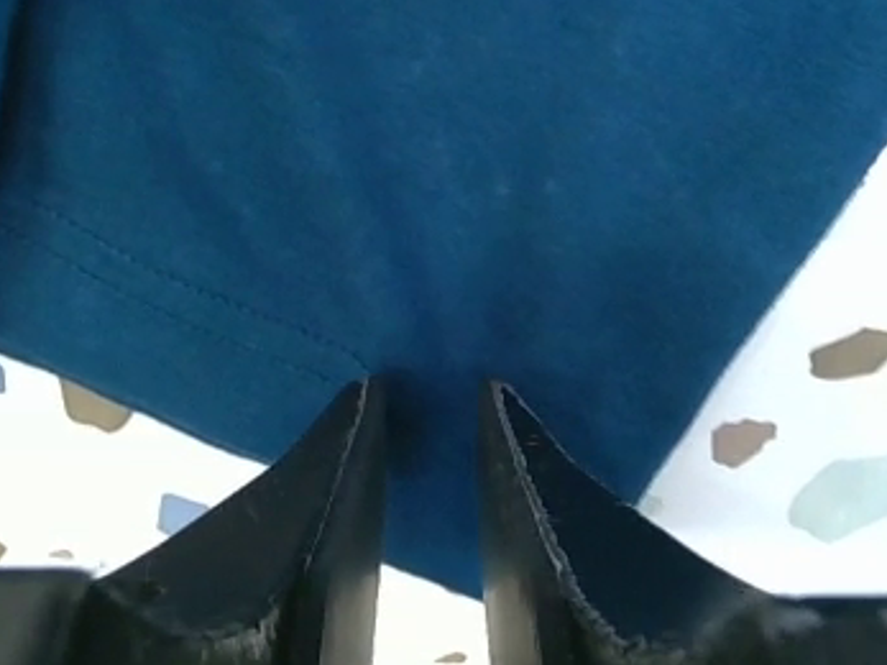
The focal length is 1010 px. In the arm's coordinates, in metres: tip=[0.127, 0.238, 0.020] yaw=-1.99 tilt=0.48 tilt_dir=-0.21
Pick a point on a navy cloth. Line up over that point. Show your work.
Navy cloth: pixel (226, 34)
Where the gripper would land: (434, 380)
Gap right in the image ≈ -0.028 m
Gap up in the image ≈ 0.053 m
Image right, in the arm's axes = (cos(yaw), sin(yaw)) = (cos(-1.99), sin(-1.99)) = (-0.407, -0.913)
Image up, in the arm's axes = (-sin(yaw), cos(yaw)) = (0.913, -0.407)
Move = gap right × image right + gap up × image up = -0.028 × (-0.407, -0.913) + 0.053 × (0.913, -0.407) = (0.060, 0.004) m
Target = tip + move = (0.127, 0.238) + (0.060, 0.004) = (0.187, 0.242) m
Length of the move = √(0.060² + 0.004²) = 0.060 m
Lined up before the move (within 0.02 m)? 0.060 ≥ 0.02, so no
